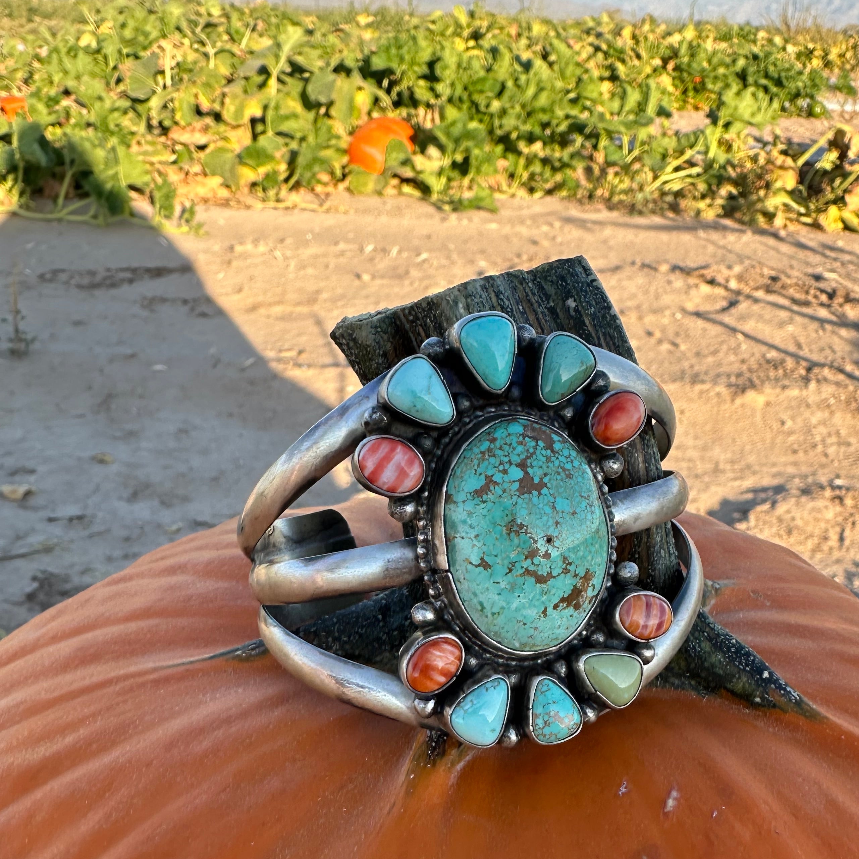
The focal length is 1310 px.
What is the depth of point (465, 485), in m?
0.17
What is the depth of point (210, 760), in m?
0.19
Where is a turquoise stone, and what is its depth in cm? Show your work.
Pixel: (525, 534)
Edges: (512, 418), (538, 650)
Size in the image = sqrt((538 - 512)^2 + (650 - 418)^2) = 233 px
Physical size: about 3.1 cm
Distance from the camera = focal length * physical size / size in the image = 1310 * 3.1 / 233 = 17.4 cm
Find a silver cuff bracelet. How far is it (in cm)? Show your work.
Pixel: (486, 535)
Edges: (279, 661), (672, 418)
Size in the image = sqrt((672 - 279)^2 + (661 - 418)^2) = 462 px
Physical size: about 6.2 cm
Distance from the camera = focal length * physical size / size in the image = 1310 * 6.2 / 462 = 17.6 cm
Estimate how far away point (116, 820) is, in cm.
18.7
